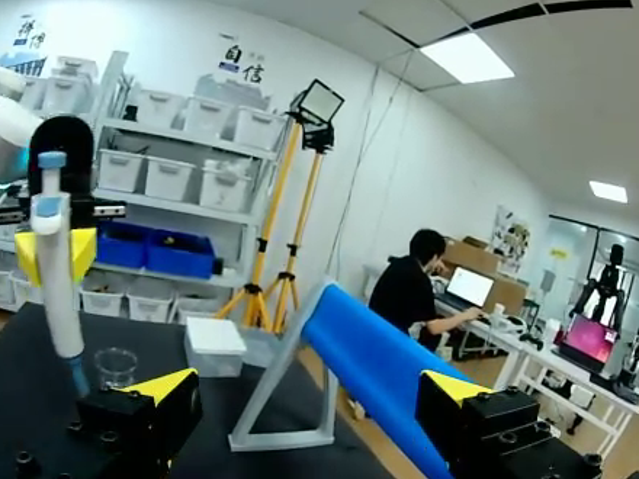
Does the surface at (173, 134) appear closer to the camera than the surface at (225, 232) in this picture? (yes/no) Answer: yes
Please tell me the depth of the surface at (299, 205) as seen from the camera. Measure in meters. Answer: 2.52 meters
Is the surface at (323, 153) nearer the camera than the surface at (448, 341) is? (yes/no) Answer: yes
